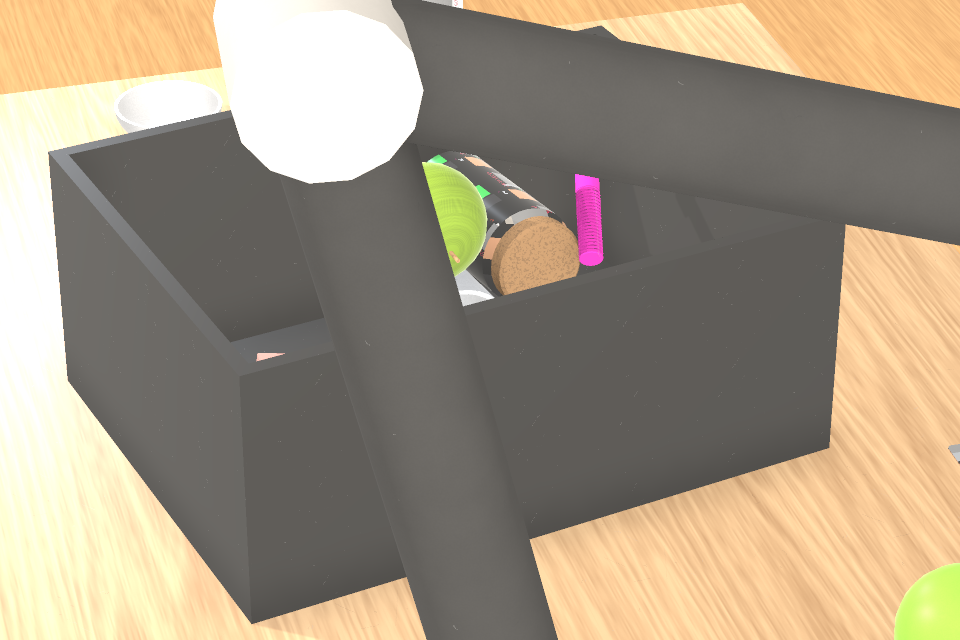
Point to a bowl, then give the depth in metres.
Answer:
(164, 104), 2.245 metres

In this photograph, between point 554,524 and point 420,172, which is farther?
point 554,524

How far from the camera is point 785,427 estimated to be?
1829 mm

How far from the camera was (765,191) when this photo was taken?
3.793 ft

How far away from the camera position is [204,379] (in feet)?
5.467

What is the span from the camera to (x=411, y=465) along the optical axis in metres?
1.196

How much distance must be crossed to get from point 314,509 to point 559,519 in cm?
17.2

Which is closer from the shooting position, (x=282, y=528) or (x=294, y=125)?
(x=294, y=125)

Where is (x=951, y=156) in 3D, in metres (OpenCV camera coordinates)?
(0.188, -0.065, 1.167)

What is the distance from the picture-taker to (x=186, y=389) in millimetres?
1701

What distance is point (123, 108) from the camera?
87.47 inches

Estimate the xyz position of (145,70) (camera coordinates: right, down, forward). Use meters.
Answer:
(-0.448, -0.334, 3.912)

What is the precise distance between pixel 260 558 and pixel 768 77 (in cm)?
61.8

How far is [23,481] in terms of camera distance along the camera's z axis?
1.824 m

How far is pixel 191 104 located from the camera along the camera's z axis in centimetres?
224.3

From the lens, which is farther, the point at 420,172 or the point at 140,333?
the point at 140,333

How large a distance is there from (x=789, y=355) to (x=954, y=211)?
0.632 metres

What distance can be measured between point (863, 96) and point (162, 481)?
735 mm
